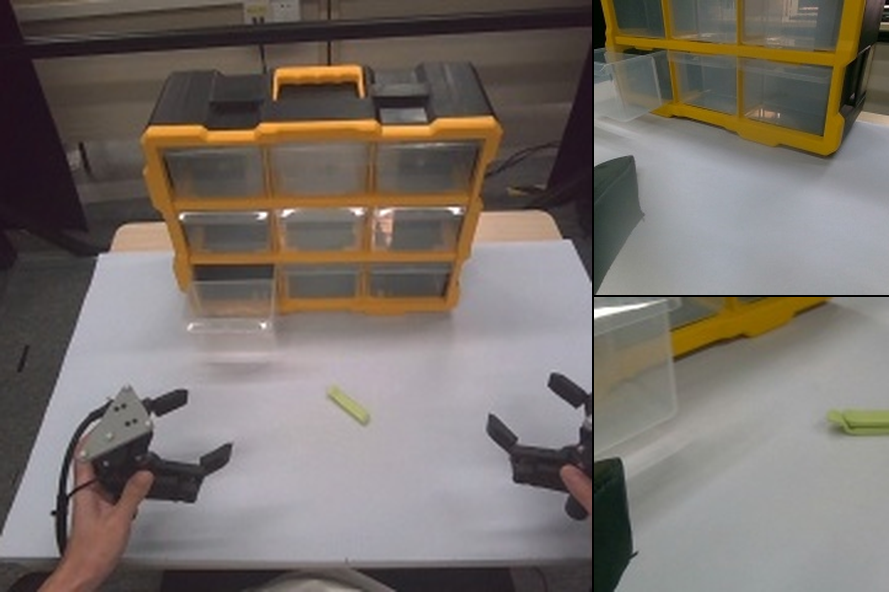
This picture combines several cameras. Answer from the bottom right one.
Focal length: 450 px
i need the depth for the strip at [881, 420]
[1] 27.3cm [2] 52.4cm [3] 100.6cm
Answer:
1
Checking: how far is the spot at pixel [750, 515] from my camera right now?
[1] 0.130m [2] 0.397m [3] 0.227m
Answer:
3
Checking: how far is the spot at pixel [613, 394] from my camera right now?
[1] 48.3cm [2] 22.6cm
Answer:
2
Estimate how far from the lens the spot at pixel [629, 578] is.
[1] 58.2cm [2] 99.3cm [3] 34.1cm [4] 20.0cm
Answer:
4
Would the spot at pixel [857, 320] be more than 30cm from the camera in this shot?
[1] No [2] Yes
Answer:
2
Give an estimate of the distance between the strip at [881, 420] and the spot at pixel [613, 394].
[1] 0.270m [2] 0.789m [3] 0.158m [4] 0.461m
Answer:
3
